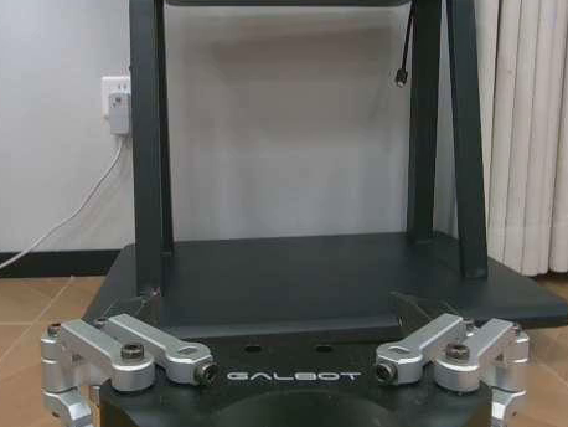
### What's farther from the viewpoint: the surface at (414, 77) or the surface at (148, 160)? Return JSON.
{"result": "surface at (414, 77)"}

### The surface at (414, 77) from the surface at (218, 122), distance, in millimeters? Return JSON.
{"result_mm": 410}

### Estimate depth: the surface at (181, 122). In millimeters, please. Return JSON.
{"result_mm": 1025}

